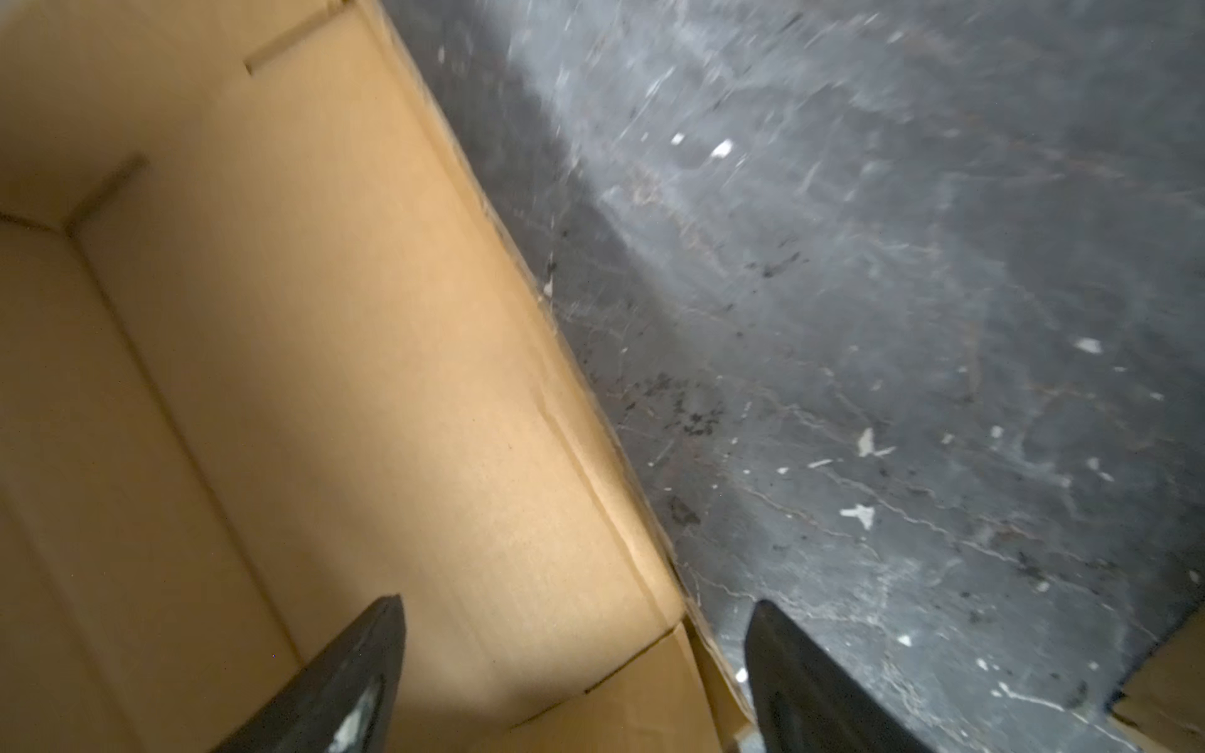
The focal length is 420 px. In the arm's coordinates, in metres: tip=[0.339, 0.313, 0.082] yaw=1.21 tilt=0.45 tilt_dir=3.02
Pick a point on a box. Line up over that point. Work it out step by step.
Box: at (303, 425)
Where the gripper would land: (591, 511)
Gap right in the image ≈ -0.119 m
Gap up in the image ≈ 0.029 m
Image right, in the arm's axes = (cos(yaw), sin(yaw)) = (cos(1.21), sin(1.21)) = (0.353, 0.936)
Image up, in the arm's axes = (-sin(yaw), cos(yaw)) = (-0.936, 0.353)
Move = gap right × image right + gap up × image up = -0.119 × (0.353, 0.936) + 0.029 × (-0.936, 0.353) = (-0.069, -0.101) m
Target = tip + move = (0.339, 0.313) + (-0.069, -0.101) = (0.270, 0.212) m
Distance to move = √((-0.069)² + (-0.101)²) = 0.122 m
Already lined up (within 0.02 m)? 0.122 ≥ 0.02, so no
